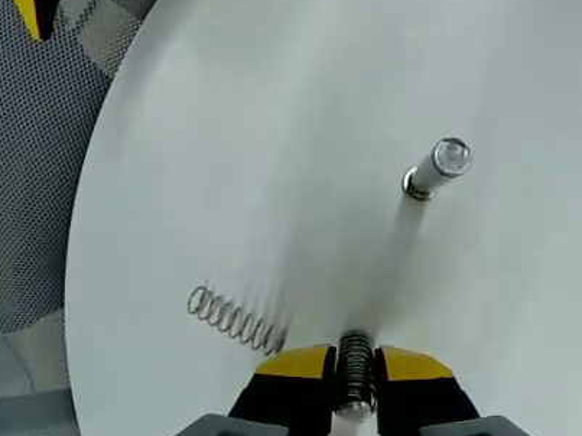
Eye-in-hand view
Q: Guess how far the spring at (x=354, y=365) is from the lens.
Options: 60 millimeters | 192 millimeters | 107 millimeters | 33 millimeters
A: 107 millimeters
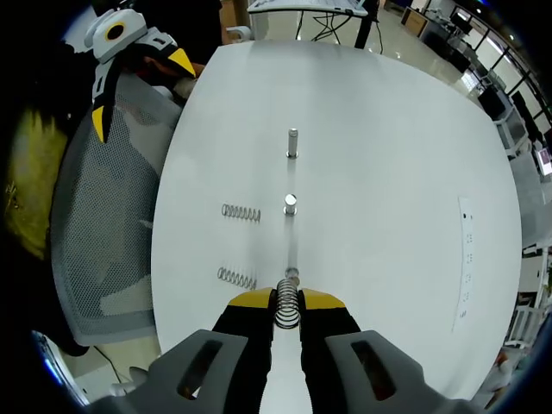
Q: Guess how far the point at (x=283, y=262) is from the lens.
Options: 138 millimeters | 647 millimeters | 231 millimeters | 387 millimeters
A: 231 millimeters
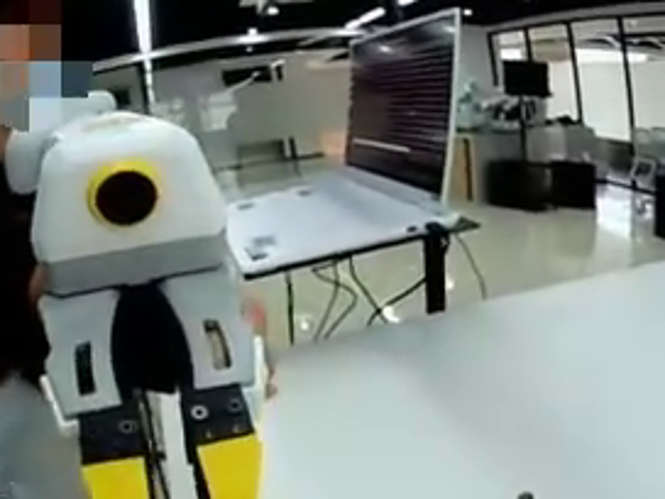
Q: Guess how far the point at (x=617, y=216) is from the lens.
Options: 3205 millimeters | 6869 millimeters | 10056 millimeters | 4692 millimeters
A: 4692 millimeters
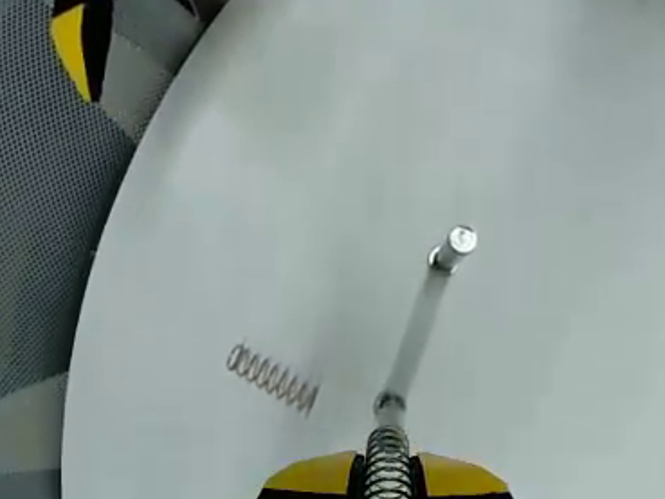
Q: Guess how far the loose spring at (x=273, y=375) is from the lens.
Options: 203 millimeters | 109 millimeters
A: 203 millimeters
